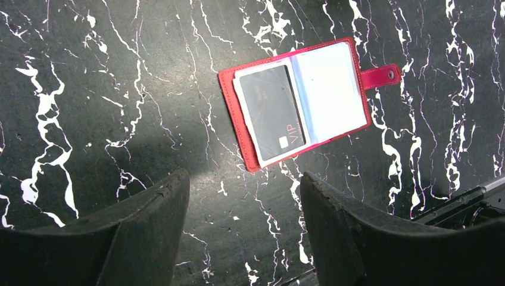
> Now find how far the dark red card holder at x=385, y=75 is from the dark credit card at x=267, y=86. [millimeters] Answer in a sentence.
Measured point to point, the dark credit card at x=267, y=86 and the dark red card holder at x=385, y=75 are 134 millimeters apart.
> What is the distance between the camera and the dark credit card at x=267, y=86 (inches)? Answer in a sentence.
From where the picture was taken, the dark credit card at x=267, y=86 is about 10.0 inches away.
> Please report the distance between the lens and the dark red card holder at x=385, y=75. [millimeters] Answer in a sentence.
The z-distance from the camera to the dark red card holder at x=385, y=75 is 279 millimeters.
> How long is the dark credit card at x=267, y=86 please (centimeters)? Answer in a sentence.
The length of the dark credit card at x=267, y=86 is about 8.5 centimeters.
